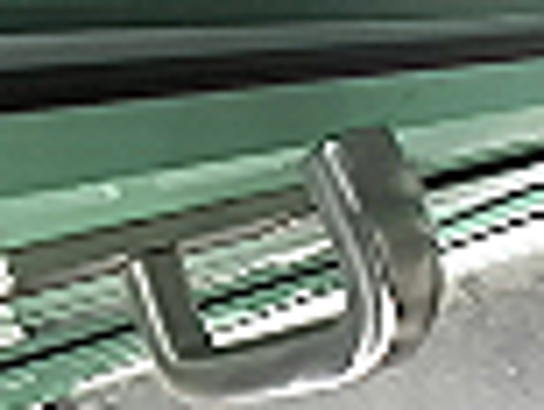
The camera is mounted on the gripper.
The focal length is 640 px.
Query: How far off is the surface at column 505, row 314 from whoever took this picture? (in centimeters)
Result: Roughly 138.6 centimeters.
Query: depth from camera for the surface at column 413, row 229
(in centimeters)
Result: Its depth is about 12.9 centimeters.
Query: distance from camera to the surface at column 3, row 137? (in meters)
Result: The surface at column 3, row 137 sits about 0.136 meters away.
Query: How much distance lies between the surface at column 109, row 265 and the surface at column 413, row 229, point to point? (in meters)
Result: The distance is about 0.112 meters.
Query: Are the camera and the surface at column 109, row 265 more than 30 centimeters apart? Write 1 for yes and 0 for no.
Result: 0
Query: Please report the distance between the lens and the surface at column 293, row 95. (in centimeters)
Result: It's roughly 18.3 centimeters from the lens.
